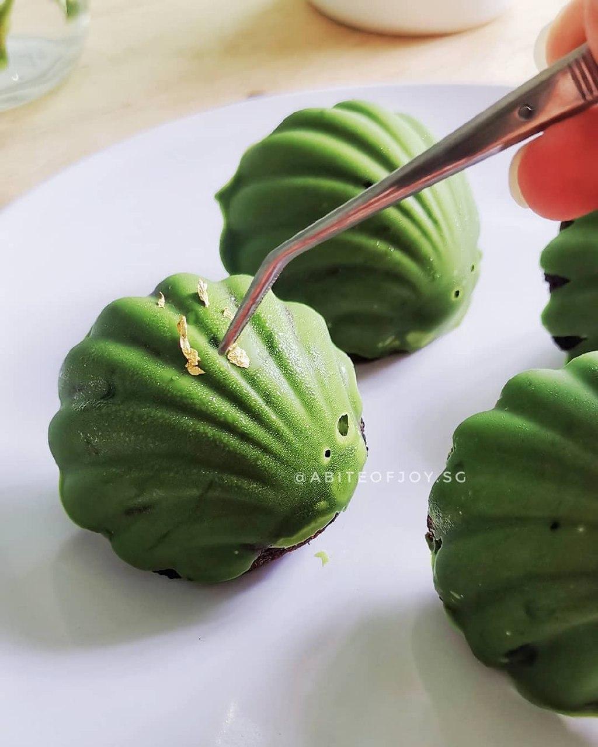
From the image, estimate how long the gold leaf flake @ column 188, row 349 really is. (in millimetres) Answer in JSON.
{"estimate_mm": 10}
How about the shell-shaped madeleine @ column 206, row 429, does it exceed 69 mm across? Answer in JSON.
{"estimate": false}
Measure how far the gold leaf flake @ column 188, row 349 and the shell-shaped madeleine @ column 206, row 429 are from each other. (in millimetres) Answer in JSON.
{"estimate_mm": 15}
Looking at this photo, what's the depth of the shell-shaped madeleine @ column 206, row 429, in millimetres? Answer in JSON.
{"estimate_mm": 233}
